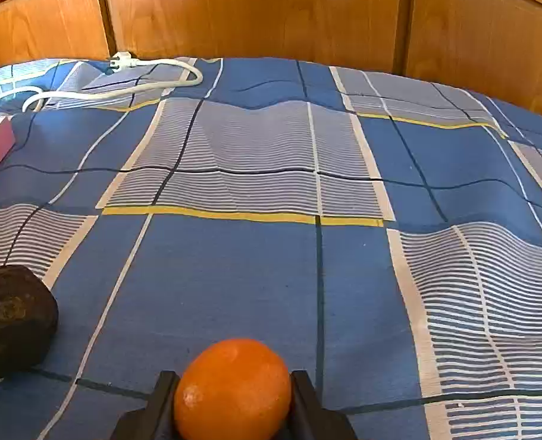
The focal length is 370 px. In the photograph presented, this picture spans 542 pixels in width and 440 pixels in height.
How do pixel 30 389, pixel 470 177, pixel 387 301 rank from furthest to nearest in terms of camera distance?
1. pixel 470 177
2. pixel 387 301
3. pixel 30 389

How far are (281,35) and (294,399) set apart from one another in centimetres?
44.5

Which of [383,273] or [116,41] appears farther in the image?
[116,41]

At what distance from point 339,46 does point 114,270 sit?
407 mm

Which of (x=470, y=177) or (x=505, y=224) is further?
(x=470, y=177)

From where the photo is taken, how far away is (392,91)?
0.367 metres

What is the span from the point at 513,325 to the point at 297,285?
10.8 centimetres

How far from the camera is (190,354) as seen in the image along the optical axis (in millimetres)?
129

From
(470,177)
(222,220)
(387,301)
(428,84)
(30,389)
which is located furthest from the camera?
(428,84)

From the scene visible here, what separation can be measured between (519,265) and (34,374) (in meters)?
0.247

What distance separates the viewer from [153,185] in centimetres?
22.2

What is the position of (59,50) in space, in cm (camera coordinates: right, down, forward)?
(-29.5, -26.4, 43.1)

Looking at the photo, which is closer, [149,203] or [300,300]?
[300,300]

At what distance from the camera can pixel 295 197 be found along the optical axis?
212mm

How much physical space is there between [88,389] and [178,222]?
0.102m

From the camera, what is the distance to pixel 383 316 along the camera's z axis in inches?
5.68

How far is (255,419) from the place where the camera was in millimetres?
87

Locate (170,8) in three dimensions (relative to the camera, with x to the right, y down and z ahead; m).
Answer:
(-0.119, -0.283, 0.408)

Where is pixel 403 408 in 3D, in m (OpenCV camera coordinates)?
(0.048, 0.063, 0.109)

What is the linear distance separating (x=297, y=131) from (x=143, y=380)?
0.211 meters

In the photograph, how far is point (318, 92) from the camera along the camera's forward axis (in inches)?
13.12

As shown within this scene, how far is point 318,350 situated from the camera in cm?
13.1

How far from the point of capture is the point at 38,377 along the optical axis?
113 millimetres
